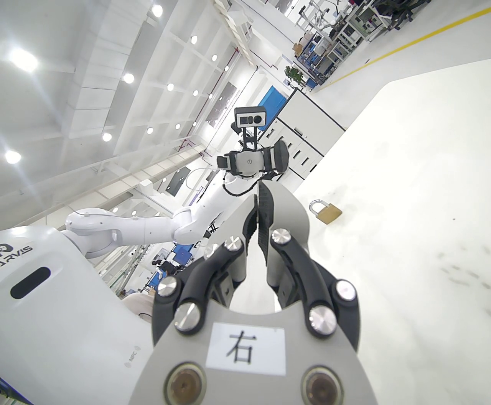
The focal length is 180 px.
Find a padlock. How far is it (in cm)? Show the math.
Pixel: (326, 211)
Edges: (318, 219), (329, 203)
Apparent size = sqrt((329 - 318)**2 + (219 - 203)**2) = 19 px
Physical size ~ 4.1 cm
Distance from the camera = focal length * physical size / apparent size = 180 * 4.1 / 19 = 38.8 cm
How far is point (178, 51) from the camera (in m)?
4.10
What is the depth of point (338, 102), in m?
3.78
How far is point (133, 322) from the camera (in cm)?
37.9
